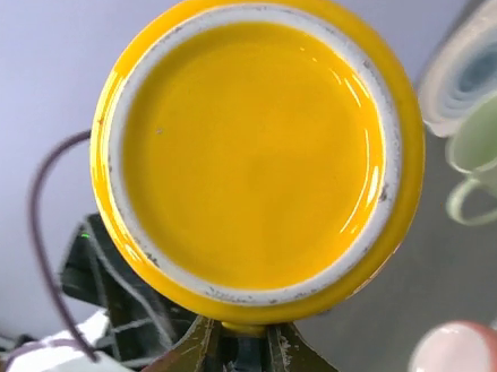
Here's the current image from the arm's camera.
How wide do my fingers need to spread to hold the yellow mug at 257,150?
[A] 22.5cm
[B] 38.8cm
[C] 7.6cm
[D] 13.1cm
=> C
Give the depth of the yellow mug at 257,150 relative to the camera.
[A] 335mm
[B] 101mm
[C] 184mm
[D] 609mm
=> B
